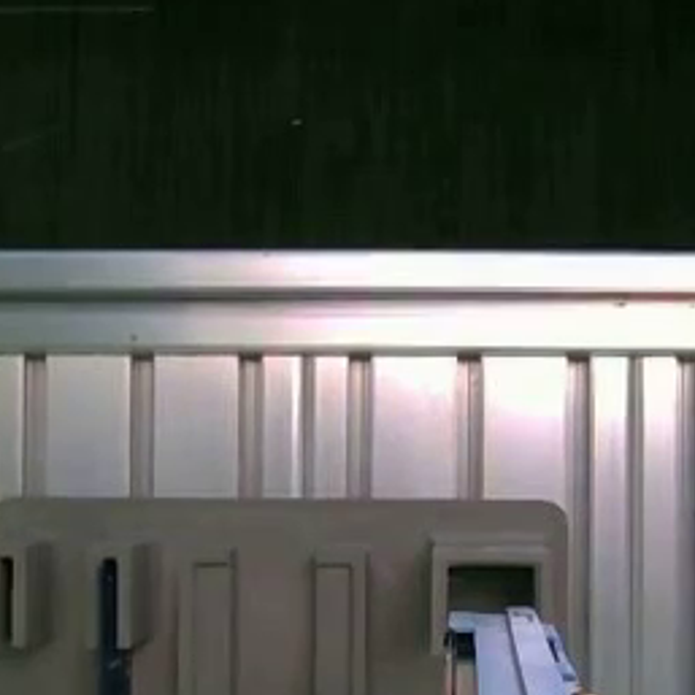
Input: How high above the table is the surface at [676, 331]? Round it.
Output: 0 in
